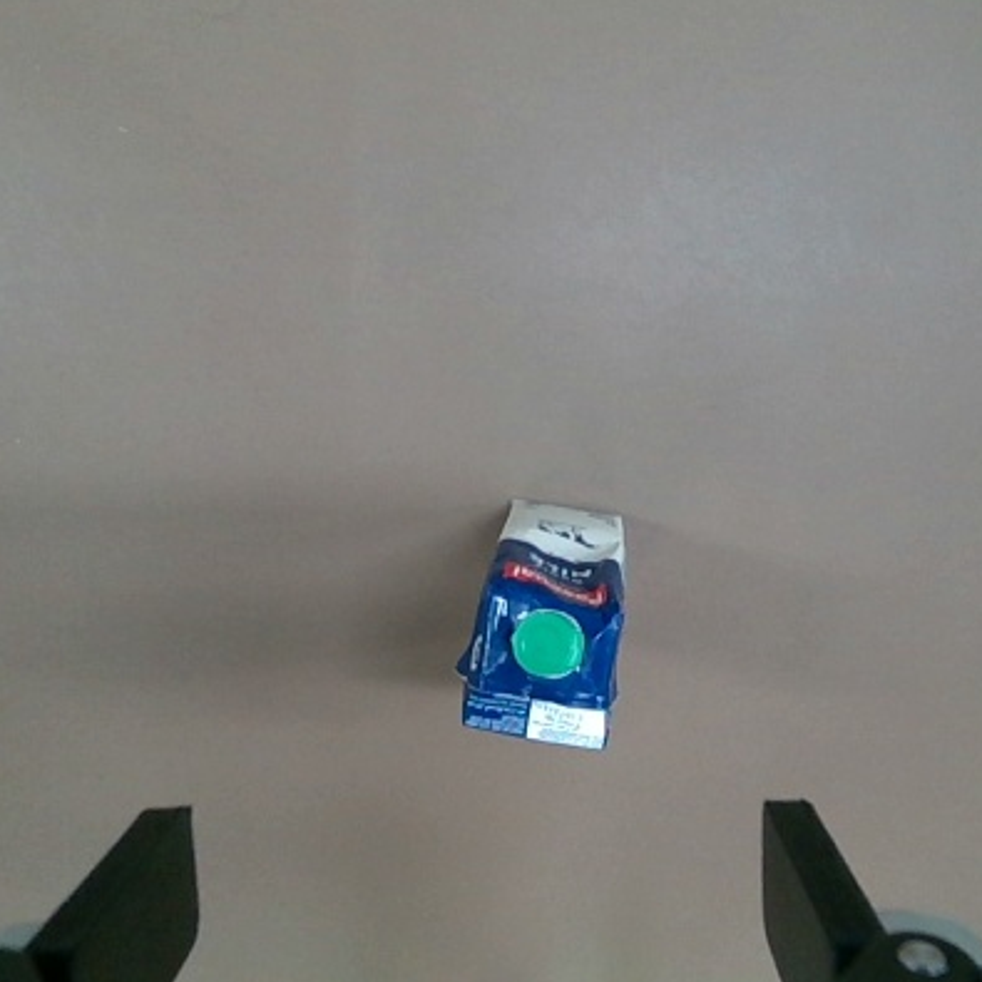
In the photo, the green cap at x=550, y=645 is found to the right of the gripper.
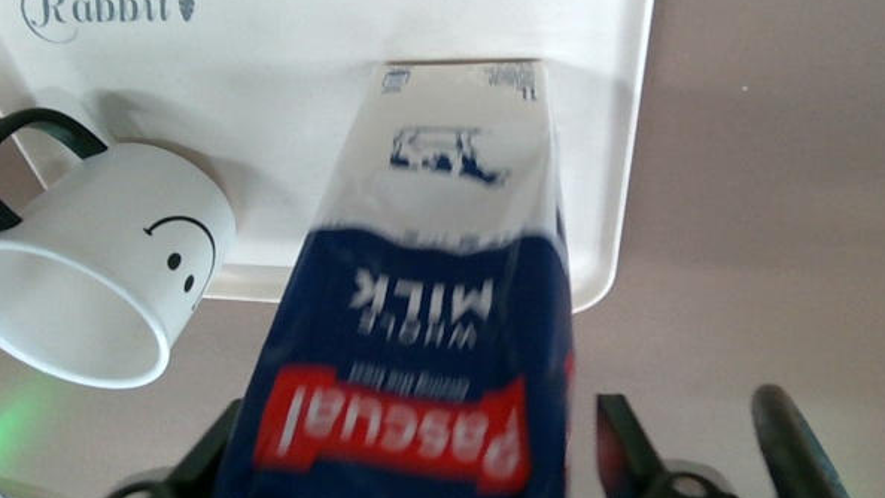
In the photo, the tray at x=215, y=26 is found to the left of the gripper.
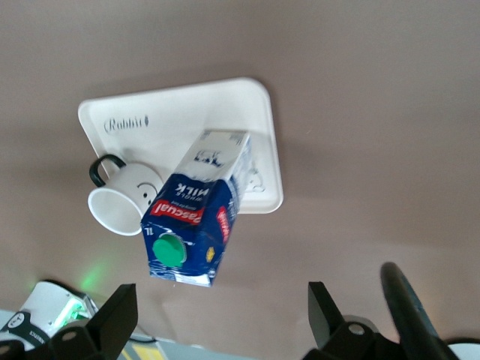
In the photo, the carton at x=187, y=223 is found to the left of the gripper.
